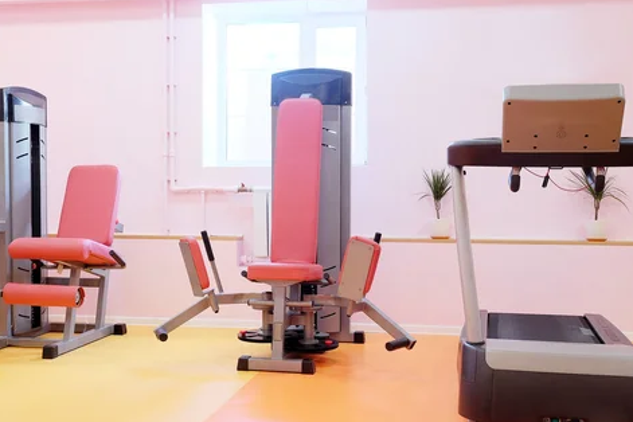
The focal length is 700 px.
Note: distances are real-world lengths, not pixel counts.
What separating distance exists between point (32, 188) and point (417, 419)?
10.1 ft

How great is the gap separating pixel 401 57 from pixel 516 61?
2.71 feet

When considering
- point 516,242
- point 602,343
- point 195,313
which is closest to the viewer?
point 602,343

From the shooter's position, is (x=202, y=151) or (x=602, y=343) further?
(x=202, y=151)

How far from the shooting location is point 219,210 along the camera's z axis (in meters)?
5.40

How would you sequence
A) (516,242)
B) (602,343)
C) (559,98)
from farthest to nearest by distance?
(516,242), (602,343), (559,98)

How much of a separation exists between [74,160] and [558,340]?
13.2 ft

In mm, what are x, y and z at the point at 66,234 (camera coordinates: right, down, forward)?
(-1629, 153, 4559)

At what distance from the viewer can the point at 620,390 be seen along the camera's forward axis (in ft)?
8.18

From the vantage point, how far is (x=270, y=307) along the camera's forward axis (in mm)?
3886

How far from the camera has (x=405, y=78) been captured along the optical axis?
17.2ft

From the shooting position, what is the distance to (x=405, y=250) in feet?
16.3

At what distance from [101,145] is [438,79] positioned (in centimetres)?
265

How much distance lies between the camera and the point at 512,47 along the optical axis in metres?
5.12

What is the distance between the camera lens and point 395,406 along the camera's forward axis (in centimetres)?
310

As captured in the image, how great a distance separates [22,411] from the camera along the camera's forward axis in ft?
9.63

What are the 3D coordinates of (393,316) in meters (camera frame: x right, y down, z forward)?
(0.54, 0.75, 5.01)

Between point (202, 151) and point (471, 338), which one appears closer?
point (471, 338)

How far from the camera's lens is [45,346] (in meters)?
4.10

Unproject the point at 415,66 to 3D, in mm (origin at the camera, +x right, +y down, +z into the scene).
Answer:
(732, -1064, 5225)

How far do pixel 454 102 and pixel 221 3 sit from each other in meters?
1.96

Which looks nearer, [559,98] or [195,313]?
[559,98]

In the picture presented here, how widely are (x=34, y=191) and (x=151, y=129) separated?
1.12m
